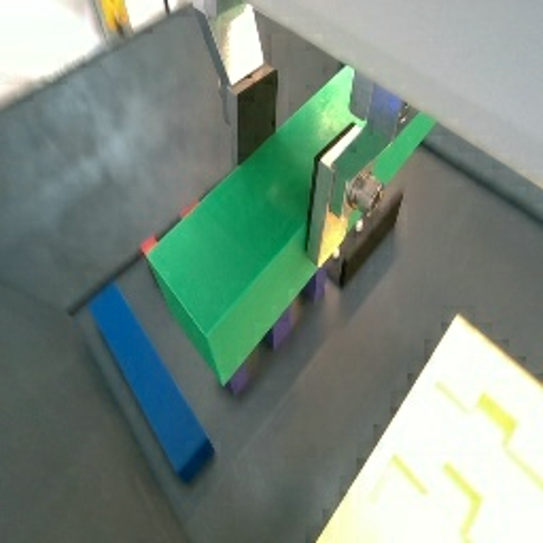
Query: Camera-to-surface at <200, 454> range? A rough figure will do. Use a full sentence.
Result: Seen from the camera, the surface at <200, 454> lies at a depth of 32 cm.
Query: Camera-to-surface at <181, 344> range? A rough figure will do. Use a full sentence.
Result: Seen from the camera, the surface at <181, 344> lies at a depth of 41 cm.
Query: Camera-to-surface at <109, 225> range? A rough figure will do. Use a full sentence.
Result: Seen from the camera, the surface at <109, 225> lies at a depth of 45 cm.
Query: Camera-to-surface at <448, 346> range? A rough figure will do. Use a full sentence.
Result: Seen from the camera, the surface at <448, 346> lies at a depth of 33 cm.
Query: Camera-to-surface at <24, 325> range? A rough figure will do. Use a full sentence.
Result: Seen from the camera, the surface at <24, 325> lies at a depth of 37 cm.
